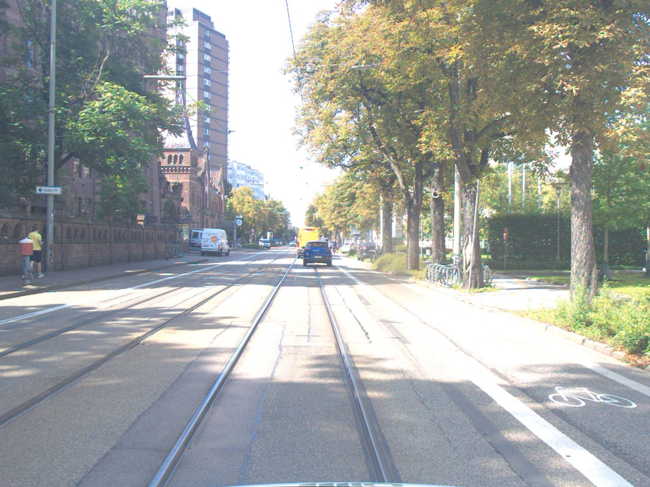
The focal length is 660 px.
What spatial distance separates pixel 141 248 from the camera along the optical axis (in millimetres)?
41837

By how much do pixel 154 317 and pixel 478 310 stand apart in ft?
24.6

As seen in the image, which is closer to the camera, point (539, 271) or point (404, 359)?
point (404, 359)

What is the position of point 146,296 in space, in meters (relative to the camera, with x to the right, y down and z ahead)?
(-4.69, 1.34, 17.22)

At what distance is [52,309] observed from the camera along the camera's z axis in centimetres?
1412

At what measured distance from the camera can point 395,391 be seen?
21.8 ft

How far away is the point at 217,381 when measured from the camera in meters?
7.04

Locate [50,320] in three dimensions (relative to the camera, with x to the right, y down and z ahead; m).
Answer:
(-5.11, 1.37, 12.14)

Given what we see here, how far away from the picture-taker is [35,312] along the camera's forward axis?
13.6 m

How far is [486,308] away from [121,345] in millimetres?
9794

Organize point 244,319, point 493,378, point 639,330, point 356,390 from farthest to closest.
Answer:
1. point 244,319
2. point 639,330
3. point 493,378
4. point 356,390

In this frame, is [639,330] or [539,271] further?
[539,271]

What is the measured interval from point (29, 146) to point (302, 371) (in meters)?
27.1

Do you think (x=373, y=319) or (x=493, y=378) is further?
(x=373, y=319)

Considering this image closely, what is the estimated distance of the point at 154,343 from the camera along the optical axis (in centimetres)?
949

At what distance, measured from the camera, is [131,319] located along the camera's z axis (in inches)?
481

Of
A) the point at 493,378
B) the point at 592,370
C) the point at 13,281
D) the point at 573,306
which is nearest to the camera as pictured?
the point at 493,378

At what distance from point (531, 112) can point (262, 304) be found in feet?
24.6

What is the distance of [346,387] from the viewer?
6978 millimetres

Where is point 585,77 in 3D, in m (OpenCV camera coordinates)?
(4.40, -2.68, 11.11)

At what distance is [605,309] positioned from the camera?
36.1 feet

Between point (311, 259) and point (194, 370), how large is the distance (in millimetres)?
31873

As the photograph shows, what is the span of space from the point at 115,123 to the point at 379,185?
63.6ft
